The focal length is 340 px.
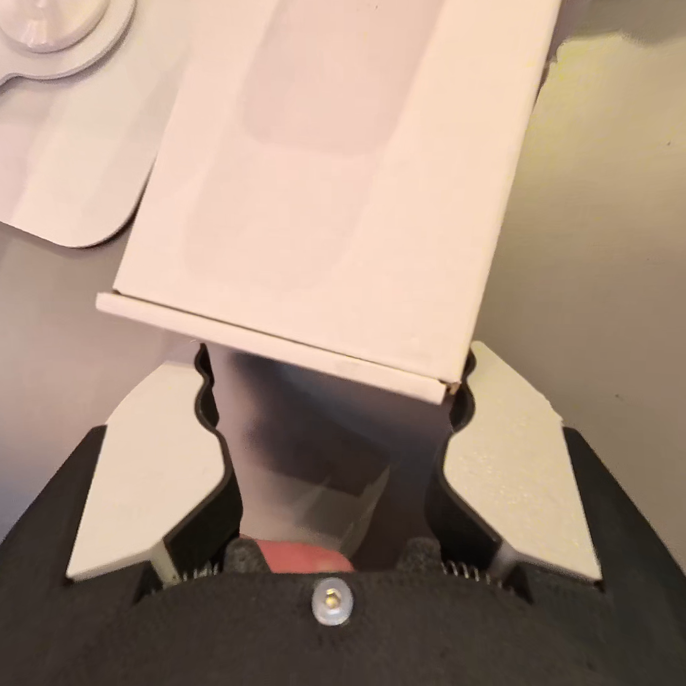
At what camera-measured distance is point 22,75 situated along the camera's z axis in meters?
0.17

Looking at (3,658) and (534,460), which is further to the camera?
(534,460)

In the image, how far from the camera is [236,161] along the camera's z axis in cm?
10.2

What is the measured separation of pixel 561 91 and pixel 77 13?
0.23 metres

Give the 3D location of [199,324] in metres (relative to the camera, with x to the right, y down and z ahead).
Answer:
(-0.041, -0.005, 0.095)

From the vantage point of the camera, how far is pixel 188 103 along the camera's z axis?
107mm

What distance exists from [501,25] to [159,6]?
0.17 m

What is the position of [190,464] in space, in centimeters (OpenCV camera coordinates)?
(-3.4, 2.7, 7.1)

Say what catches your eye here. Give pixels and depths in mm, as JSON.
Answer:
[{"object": "round knob", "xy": [48, 13], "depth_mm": 174}, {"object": "shut white mailer box", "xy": [324, 180], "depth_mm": 98}]

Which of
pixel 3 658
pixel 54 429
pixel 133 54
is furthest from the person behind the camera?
pixel 133 54

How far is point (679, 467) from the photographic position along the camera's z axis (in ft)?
0.42

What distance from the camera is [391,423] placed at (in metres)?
0.14

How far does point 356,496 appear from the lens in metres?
0.14

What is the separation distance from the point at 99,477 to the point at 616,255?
188 mm

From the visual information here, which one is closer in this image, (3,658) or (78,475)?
(3,658)

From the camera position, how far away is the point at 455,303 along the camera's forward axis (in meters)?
0.09

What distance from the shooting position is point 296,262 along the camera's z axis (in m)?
0.10

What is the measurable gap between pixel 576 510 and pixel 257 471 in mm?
114
